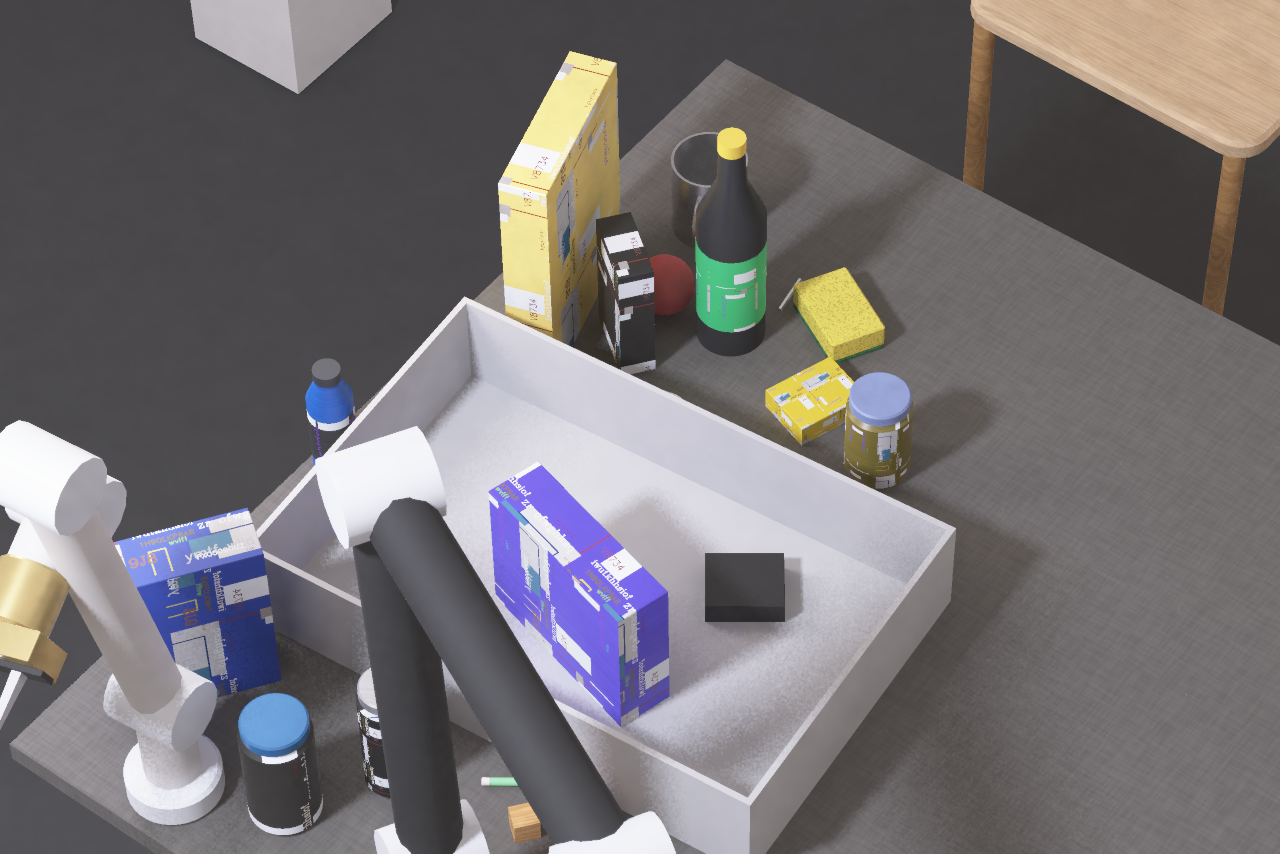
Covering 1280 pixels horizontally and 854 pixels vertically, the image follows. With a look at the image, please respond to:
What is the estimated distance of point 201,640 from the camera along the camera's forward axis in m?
3.914

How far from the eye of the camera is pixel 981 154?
5.183 m

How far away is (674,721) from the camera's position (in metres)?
3.962

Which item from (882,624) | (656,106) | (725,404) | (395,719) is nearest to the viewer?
(395,719)

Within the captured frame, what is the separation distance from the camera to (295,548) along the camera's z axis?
4.059m

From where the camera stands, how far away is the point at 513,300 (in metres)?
4.183

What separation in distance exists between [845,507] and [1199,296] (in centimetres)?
137.6

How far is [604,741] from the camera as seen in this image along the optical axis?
12.547 ft

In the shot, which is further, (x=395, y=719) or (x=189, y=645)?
(x=189, y=645)

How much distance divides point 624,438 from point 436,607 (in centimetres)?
90.1

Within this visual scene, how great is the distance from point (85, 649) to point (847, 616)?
126.4 cm

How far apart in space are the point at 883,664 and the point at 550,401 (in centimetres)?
50.9

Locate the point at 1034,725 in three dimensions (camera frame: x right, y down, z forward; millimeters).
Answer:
(398, 301, 3956)

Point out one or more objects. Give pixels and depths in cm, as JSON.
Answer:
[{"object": "block", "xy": [524, 823], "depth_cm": 385.6}]

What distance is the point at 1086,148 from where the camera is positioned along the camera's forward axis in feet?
17.911

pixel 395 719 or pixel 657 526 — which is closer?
pixel 395 719

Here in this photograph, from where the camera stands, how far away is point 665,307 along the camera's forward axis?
14.054 ft

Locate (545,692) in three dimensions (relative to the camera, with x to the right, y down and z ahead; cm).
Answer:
(-7.9, 22.3, 329.2)
